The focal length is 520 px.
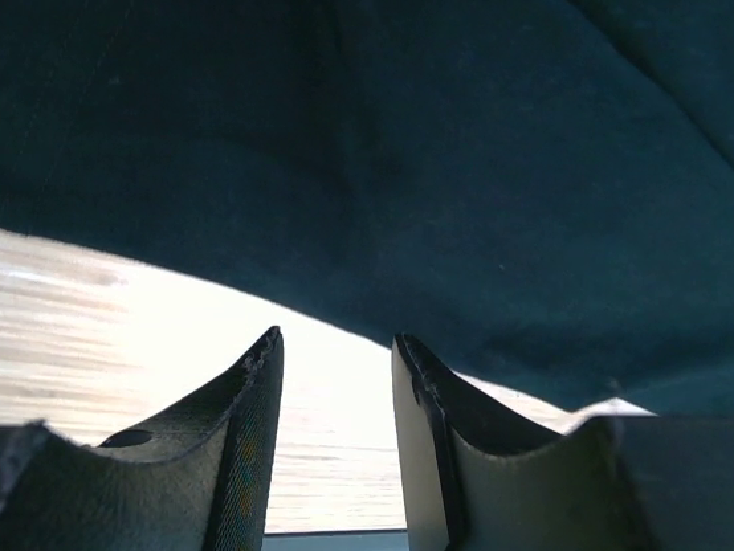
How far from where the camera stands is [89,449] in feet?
0.129

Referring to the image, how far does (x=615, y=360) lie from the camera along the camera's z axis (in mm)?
243

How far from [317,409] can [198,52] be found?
0.178 metres

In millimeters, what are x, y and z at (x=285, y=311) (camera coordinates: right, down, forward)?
(-30, 13, 191)

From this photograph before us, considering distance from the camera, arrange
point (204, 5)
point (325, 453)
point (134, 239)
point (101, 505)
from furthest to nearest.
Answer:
point (325, 453)
point (134, 239)
point (204, 5)
point (101, 505)

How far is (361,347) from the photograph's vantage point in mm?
220

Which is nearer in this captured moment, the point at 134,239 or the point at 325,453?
the point at 134,239

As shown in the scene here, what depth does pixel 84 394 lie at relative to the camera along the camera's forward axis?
199 millimetres

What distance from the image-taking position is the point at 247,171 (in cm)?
14.0

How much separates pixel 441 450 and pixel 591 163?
121mm

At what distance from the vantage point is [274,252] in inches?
6.35

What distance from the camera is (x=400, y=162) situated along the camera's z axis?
14.6 cm

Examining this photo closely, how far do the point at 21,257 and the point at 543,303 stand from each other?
0.582ft

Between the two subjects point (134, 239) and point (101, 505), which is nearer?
point (101, 505)

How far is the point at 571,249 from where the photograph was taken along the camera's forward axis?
0.613 feet

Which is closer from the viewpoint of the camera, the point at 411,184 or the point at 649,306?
the point at 411,184

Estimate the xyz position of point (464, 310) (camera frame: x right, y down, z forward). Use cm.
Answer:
(3.6, 1.3, 19.4)

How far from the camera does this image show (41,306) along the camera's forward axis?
16.1cm

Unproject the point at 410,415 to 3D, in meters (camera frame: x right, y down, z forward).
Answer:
(0.009, 0.028, 0.104)

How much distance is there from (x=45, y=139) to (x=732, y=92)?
0.185 metres

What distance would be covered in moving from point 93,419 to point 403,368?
0.162m

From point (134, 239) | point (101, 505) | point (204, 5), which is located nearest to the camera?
point (101, 505)

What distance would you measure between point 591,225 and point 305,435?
169mm
